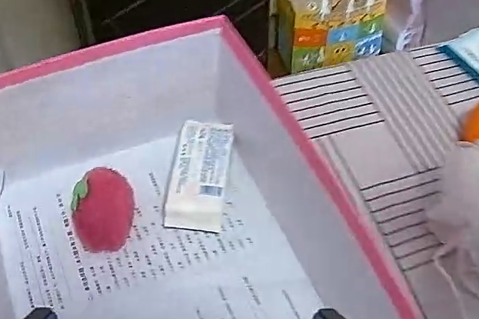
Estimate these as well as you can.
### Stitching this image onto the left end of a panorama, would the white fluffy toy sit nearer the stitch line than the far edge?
Yes

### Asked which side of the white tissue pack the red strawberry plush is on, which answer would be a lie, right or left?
Right

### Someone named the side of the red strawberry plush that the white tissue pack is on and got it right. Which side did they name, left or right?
Right

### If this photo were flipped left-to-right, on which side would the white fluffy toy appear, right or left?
Left

